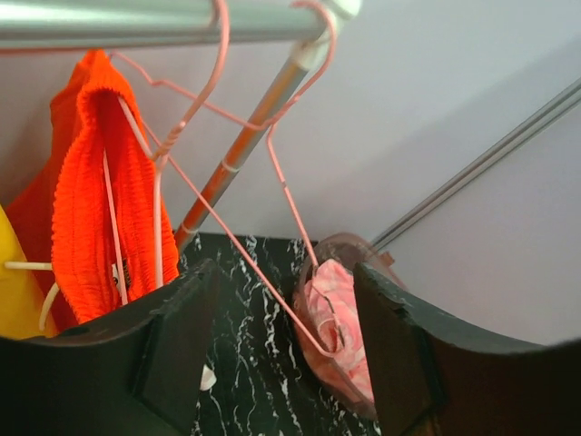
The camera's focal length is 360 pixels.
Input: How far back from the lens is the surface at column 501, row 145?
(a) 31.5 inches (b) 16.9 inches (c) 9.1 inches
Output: a
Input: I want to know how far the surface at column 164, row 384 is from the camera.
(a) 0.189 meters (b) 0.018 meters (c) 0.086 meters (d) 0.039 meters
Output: c
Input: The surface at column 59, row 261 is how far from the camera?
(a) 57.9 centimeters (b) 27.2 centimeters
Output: b
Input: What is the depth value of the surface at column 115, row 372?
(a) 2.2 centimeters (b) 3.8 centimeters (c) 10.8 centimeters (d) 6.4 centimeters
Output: d
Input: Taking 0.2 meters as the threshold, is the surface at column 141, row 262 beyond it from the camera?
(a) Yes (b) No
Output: a
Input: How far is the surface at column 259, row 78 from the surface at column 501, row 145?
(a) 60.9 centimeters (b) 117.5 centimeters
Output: a
